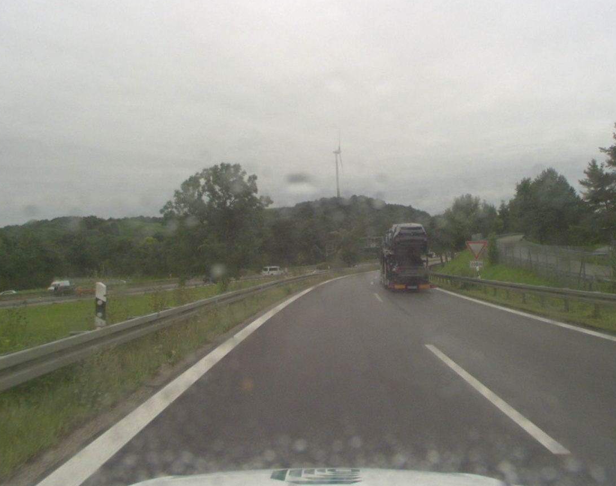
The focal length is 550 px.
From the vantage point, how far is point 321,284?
41.4 meters

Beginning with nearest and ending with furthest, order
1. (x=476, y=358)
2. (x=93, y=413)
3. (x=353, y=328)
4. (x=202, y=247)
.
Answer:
(x=93, y=413) → (x=476, y=358) → (x=353, y=328) → (x=202, y=247)

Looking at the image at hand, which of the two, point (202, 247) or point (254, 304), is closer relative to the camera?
point (254, 304)

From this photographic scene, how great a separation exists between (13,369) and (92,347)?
1.63 metres

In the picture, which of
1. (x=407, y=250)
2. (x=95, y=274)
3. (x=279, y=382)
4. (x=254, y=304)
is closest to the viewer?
(x=279, y=382)

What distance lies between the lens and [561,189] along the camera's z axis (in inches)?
2609

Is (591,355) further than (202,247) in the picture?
No

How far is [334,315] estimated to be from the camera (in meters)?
16.3

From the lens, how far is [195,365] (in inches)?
324

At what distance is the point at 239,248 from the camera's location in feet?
183

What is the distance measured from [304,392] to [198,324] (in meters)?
5.27

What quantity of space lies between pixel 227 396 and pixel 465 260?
84.7 ft

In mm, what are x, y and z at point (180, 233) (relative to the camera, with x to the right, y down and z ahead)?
(-12428, -909, 52946)

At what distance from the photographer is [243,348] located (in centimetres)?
995

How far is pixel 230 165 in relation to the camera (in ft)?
176

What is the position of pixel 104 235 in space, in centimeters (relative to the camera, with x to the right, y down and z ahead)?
(-270, -9, 721)

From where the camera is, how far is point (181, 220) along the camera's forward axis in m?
53.9

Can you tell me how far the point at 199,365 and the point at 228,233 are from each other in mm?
47206

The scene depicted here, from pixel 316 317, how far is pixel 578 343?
7.18m

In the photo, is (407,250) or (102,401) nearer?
(102,401)

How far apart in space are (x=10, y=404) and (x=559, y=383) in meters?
6.41

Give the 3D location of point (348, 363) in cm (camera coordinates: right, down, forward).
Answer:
(62, 185, 839)

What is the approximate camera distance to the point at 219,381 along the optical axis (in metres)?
7.23
